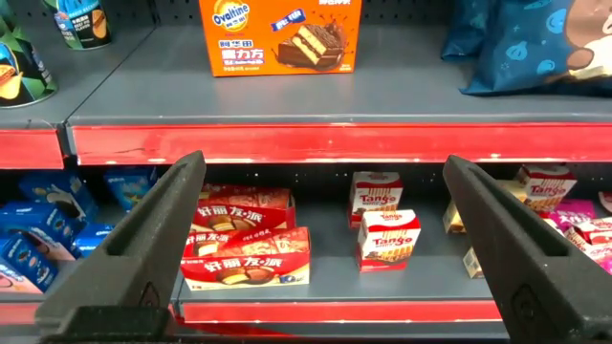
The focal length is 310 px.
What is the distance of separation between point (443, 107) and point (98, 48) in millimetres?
470

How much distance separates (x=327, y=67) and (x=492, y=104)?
18.8 cm

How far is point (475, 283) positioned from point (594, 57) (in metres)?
0.501

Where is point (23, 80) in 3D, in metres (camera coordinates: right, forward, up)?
(-0.289, 0.317, 0.095)

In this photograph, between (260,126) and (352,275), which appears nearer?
(260,126)

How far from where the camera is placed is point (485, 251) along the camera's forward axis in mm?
96

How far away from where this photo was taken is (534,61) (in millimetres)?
307

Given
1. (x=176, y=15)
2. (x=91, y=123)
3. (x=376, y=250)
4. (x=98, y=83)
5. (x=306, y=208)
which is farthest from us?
(x=306, y=208)

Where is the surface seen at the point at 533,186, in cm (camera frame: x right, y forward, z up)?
(48.5, 65.5, -3.0)

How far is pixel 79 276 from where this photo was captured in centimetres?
7.0

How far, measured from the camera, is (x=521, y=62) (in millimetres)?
312

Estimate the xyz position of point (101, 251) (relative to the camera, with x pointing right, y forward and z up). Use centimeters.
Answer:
(-5.0, 7.6, -1.9)

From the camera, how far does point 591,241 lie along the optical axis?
0.596 metres

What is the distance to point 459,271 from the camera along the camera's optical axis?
670mm

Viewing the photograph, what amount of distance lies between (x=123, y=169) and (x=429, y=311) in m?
0.690

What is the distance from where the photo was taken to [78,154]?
0.310m

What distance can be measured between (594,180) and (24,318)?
4.315ft

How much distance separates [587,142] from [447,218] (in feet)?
1.494

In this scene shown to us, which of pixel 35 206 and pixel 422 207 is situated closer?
pixel 35 206

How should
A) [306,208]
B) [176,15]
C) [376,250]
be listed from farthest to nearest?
[306,208] > [376,250] > [176,15]

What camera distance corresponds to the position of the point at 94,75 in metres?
0.380

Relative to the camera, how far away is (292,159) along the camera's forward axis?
31.6 centimetres

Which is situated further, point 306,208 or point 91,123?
point 306,208
